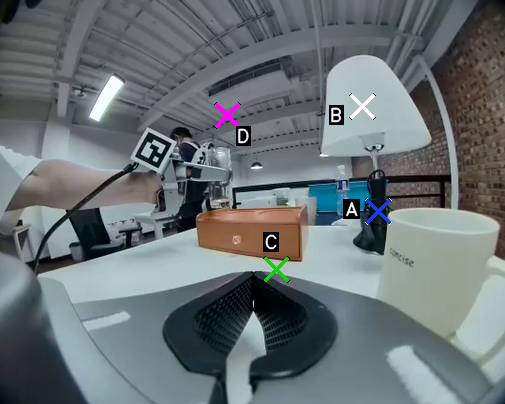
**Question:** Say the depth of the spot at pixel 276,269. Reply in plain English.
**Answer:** Around 211 millimeters.

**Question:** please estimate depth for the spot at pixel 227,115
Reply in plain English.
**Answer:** About 3367 millimeters from the camera.

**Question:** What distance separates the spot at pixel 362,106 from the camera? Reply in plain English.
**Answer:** About 157 millimeters.

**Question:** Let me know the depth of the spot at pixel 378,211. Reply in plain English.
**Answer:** Its depth is about 224 millimeters.

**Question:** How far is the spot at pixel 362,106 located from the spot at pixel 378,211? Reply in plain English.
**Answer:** Straight line: 195 millimeters.

